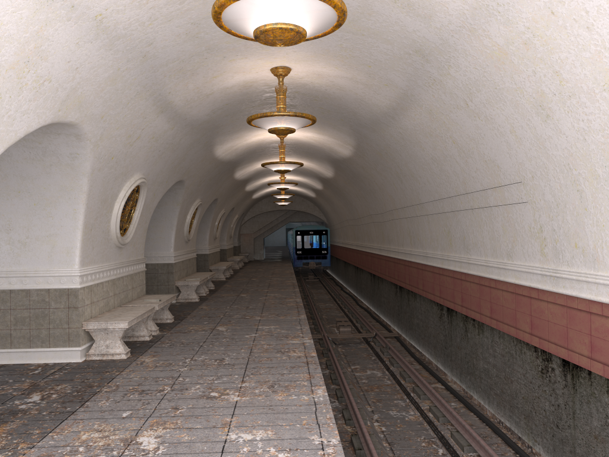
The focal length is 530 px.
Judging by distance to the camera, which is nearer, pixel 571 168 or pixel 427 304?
pixel 571 168

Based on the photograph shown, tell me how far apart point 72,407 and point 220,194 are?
1290 centimetres

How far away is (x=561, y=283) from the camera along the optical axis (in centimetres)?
545

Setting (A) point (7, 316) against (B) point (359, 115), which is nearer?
(A) point (7, 316)

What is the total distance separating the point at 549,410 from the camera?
596 cm

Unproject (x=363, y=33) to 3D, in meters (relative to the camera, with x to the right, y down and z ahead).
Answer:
(0.66, -2.19, 5.93)

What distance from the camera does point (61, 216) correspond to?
6.91m

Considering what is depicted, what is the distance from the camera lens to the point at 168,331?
9.03 meters

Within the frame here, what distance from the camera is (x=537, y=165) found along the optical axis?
5460mm

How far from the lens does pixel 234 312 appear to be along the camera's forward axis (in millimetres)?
11092

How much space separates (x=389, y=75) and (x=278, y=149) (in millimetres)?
8168

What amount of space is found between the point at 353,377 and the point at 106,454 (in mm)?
6717

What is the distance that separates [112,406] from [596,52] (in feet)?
16.9

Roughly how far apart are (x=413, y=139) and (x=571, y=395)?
4.46m

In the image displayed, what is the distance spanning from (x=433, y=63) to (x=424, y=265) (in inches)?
225

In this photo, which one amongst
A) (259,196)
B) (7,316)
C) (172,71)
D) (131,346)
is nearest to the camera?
(172,71)

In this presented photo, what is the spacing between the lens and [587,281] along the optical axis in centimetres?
495

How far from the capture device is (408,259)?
12066mm

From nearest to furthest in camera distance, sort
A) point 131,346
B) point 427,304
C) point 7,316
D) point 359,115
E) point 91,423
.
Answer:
point 91,423
point 7,316
point 131,346
point 359,115
point 427,304

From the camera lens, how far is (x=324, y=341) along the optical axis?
1242cm

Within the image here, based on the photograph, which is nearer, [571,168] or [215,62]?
[571,168]

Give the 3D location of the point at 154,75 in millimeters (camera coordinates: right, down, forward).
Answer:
(-1764, -1806, 6218)

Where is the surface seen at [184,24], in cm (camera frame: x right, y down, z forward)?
(-123, -209, 540)
